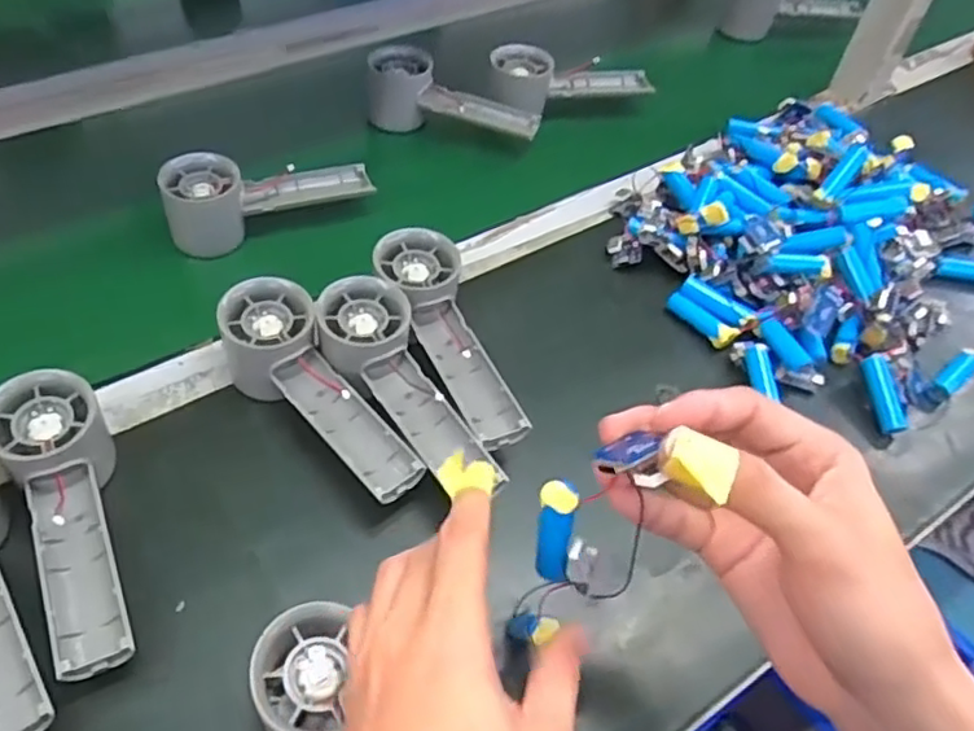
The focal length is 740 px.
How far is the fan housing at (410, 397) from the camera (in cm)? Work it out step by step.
Edges: (334, 280), (436, 471)
True span ≈ 12.9 cm
Span in pixels = sqrt((436 - 334)^2 + (471 - 280)^2) = 217 px
Distance from the camera = focal length * true span / span in pixels = 740 * 12.9 / 217 = 44.0 cm
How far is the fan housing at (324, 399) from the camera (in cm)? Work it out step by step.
Edges: (236, 284), (383, 503)
True span ≈ 16.0 cm
Span in pixels = sqrt((383 - 236)^2 + (503 - 284)^2) = 264 px
Distance from the camera = focal length * true span / span in pixels = 740 * 16.0 / 264 = 44.8 cm
